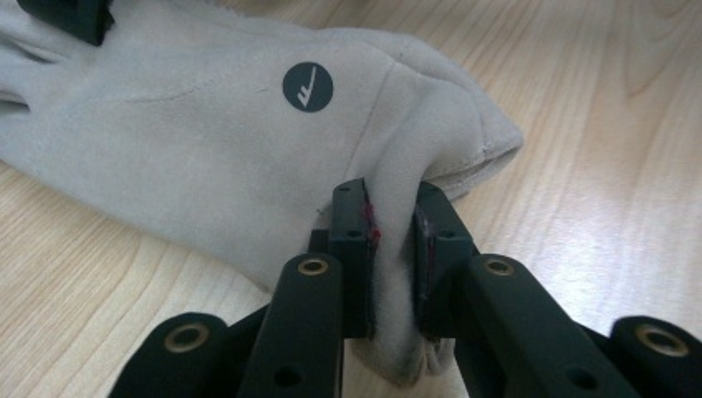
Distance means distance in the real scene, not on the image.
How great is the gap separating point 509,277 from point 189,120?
10.5 cm

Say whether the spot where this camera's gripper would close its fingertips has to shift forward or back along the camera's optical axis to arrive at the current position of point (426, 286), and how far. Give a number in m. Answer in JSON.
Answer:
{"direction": "back", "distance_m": 0.036}

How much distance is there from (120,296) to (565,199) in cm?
15.4

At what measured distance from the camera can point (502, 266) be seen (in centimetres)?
7.2

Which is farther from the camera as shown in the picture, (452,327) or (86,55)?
(86,55)

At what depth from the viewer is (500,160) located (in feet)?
0.37

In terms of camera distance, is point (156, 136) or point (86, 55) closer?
point (156, 136)

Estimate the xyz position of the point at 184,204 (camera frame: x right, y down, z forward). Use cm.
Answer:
(-5.2, 0.2, 11.1)

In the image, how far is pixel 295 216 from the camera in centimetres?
10.5

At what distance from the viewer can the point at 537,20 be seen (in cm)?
15.4

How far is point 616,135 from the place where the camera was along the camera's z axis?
0.421 ft

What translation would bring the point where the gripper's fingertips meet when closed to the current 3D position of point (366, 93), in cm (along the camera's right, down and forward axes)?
(-0.5, -4.1, 0.0)

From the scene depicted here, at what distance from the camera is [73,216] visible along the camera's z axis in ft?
0.45

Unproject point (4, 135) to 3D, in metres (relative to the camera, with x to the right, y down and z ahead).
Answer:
(-0.127, -0.024, 0.131)

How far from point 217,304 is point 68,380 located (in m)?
0.05

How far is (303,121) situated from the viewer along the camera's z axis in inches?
4.51

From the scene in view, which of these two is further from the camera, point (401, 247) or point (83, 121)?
point (83, 121)

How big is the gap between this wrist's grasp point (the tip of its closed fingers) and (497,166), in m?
0.04

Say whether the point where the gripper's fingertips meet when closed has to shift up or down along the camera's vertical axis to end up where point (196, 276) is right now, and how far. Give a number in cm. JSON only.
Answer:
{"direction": "down", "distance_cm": 1.8}

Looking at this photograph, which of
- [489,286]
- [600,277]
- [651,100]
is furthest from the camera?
[651,100]

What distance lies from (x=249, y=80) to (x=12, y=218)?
11.1cm

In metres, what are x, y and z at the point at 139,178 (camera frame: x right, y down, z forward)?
(-0.068, -0.007, 0.114)

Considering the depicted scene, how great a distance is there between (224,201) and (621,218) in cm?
12.7

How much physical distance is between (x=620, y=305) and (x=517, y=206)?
0.04 m

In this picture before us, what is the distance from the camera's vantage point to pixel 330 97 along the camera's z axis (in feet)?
0.38

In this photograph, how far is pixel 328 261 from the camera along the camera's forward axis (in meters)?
0.07

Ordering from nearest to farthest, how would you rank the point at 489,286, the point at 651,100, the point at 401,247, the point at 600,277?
the point at 489,286 < the point at 401,247 < the point at 600,277 < the point at 651,100
